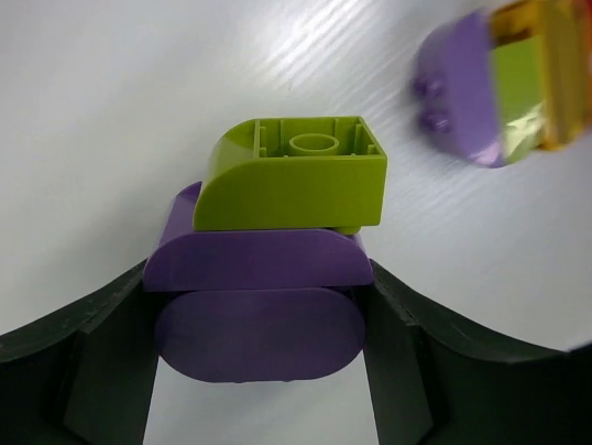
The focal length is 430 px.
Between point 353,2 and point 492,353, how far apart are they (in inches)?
6.65

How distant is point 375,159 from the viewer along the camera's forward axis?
0.101 meters

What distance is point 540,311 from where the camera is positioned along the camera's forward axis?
235 millimetres

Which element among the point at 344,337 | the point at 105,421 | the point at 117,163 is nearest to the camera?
the point at 105,421

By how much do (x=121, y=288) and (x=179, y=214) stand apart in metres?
0.026

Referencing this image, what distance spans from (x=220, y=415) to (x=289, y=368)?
0.135 meters

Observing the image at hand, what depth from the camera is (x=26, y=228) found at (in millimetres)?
208

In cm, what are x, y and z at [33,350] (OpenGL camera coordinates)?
(-4.4, -2.1, -7.0)

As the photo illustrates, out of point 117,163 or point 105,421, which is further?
point 117,163

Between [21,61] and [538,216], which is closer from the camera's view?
[21,61]

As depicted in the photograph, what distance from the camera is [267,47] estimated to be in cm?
19.2

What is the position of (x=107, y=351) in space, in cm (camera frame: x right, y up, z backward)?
(-4.2, -2.8, -9.4)

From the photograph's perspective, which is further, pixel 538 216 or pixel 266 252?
pixel 538 216

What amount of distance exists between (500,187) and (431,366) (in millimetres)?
165

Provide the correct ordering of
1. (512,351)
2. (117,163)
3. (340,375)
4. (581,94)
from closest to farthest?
1. (512,351)
2. (581,94)
3. (117,163)
4. (340,375)

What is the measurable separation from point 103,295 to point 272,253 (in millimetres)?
43

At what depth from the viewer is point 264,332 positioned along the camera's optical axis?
0.123m

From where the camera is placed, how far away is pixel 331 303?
11.9 cm

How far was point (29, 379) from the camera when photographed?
6.5 centimetres

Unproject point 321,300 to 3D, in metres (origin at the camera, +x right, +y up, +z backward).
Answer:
(0.007, -0.021, -0.119)

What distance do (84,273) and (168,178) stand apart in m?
0.067

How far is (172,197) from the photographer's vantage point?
0.683 ft

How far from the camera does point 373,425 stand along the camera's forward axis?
0.816ft
